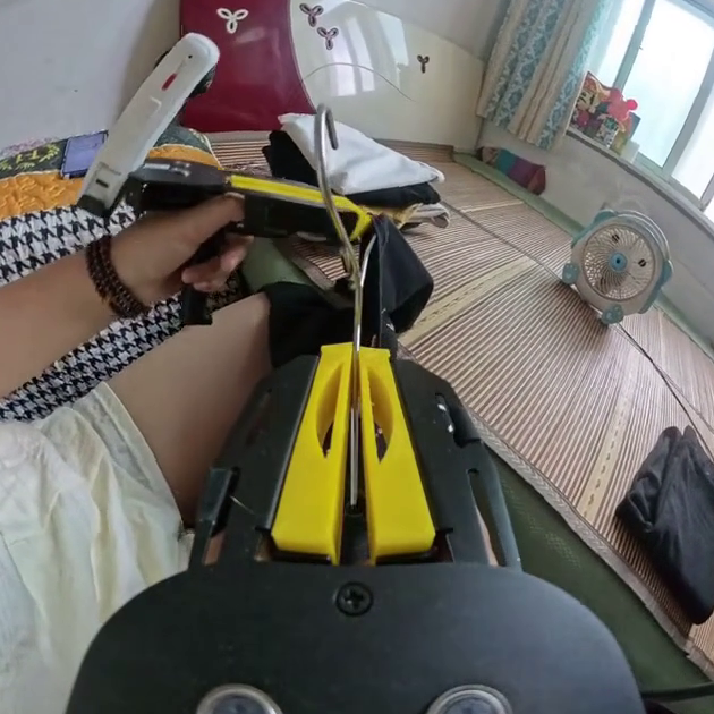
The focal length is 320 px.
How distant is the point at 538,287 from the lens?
0.85 metres

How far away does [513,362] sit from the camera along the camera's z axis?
0.61 meters

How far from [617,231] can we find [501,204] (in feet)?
2.29

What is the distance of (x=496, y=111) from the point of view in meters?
1.58

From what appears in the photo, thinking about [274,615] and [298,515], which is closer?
[274,615]

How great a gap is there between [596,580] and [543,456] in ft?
0.80

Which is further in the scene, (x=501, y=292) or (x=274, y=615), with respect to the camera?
(x=501, y=292)

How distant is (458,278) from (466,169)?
52.87 inches

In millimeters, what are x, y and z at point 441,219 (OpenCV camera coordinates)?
(243, -400, 850)

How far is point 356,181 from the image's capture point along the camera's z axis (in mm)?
603

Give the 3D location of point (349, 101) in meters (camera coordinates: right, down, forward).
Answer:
(-0.039, -1.060, 1.072)

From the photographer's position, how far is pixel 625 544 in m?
0.37

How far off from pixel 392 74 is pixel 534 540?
1.73 m

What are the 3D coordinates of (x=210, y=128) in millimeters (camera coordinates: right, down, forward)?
(-482, -738, 813)

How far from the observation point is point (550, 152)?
5.067 ft

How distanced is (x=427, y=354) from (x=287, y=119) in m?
0.61

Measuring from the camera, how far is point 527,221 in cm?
129.0

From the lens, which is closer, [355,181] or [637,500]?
[637,500]

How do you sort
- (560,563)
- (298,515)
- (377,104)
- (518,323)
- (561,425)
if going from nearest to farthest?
(298,515)
(560,563)
(561,425)
(518,323)
(377,104)

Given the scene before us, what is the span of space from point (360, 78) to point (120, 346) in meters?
1.33

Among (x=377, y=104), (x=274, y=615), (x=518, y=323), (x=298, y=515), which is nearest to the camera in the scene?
(x=274, y=615)

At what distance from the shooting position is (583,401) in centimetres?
58.3

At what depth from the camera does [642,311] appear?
2.423ft
